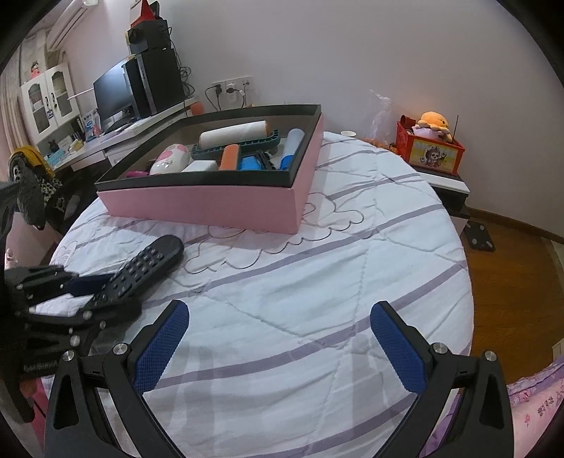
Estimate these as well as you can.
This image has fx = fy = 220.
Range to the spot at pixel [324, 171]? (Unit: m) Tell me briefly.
In this image, the depth of the spot at pixel [324, 171] is roughly 0.243 m.
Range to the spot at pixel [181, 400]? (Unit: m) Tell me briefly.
In this image, the depth of the spot at pixel [181, 400] is roughly 0.094 m.
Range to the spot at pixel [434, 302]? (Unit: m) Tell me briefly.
In this image, the depth of the spot at pixel [434, 302] is roughly 0.118 m.
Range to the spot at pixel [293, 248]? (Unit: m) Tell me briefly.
In this image, the depth of the spot at pixel [293, 248] is roughly 0.169 m.
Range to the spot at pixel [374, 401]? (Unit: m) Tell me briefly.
In this image, the depth of the spot at pixel [374, 401] is roughly 0.085 m.
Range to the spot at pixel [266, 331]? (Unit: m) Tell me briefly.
In this image, the depth of the spot at pixel [266, 331] is roughly 0.125 m.
